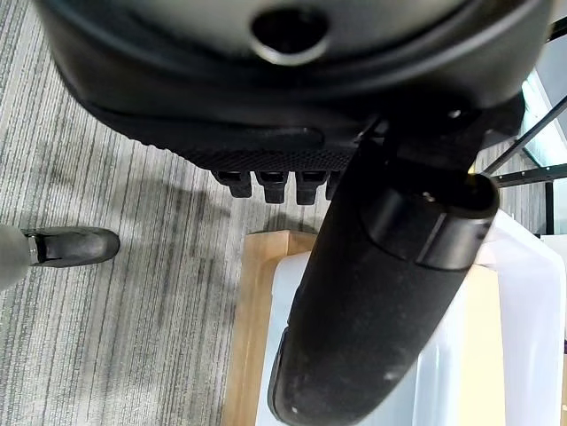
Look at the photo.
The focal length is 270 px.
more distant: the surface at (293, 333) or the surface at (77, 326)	the surface at (77, 326)
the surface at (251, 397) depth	48.8 centimeters
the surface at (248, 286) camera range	55.8 centimeters
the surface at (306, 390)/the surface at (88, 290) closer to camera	the surface at (306, 390)
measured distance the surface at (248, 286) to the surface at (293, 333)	50.1 centimeters
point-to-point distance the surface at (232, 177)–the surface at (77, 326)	50.9 centimeters
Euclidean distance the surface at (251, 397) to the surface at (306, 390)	49.9 centimeters
